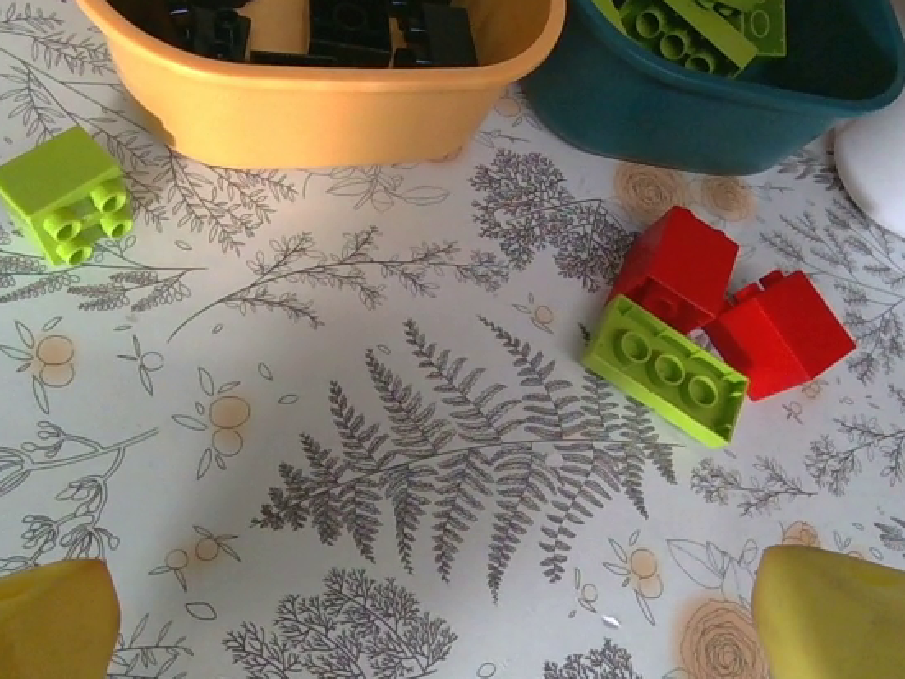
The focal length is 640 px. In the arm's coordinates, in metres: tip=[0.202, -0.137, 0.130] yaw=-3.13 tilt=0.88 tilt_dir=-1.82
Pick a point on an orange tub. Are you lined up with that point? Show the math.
Orange tub: pixel (224, 112)
Spot straight below the gripper: (320, 601)
Gap right in the image ≈ -0.043 m
Gap up in the image ≈ 0.140 m
Image right, in the arm's axes = (cos(yaw), sin(yaw)) = (cos(-3.13), sin(-3.13)) = (-1.000, -0.012)
Image up, in the arm's axes = (-sin(yaw), cos(yaw)) = (0.012, -1.000)
Move = gap right × image right + gap up × image up = -0.043 × (-1.000, -0.012) + 0.140 × (0.012, -1.000) = (0.045, -0.139) m
Goal = tip + move = (0.202, -0.137) + (0.045, -0.139) = (0.247, -0.276) m
Length of the move = √(0.045² + (-0.139)²) = 0.146 m
Lined up (within 0.02 m)? 0.146 ≥ 0.02, so no
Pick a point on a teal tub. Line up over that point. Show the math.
Teal tub: pixel (615, 99)
Spot straight below the gripper: (320, 601)
Gap right in the image ≈ 0.100 m
Gap up in the image ≈ 0.183 m
Image right, in the arm's axes = (cos(yaw), sin(yaw)) = (cos(-3.13), sin(-3.13)) = (-1.000, -0.012)
Image up, in the arm's axes = (-sin(yaw), cos(yaw)) = (0.012, -1.000)
Move = gap right × image right + gap up × image up = 0.100 × (-1.000, -0.012) + 0.183 × (0.012, -1.000) = (-0.098, -0.184) m
Goal = tip + move = (0.202, -0.137) + (-0.098, -0.184) = (0.104, -0.321) m
Length of the move = √((-0.098)² + (-0.184)²) = 0.208 m
Lined up to begin with (within 0.02 m)? 0.208 ≥ 0.02, so no
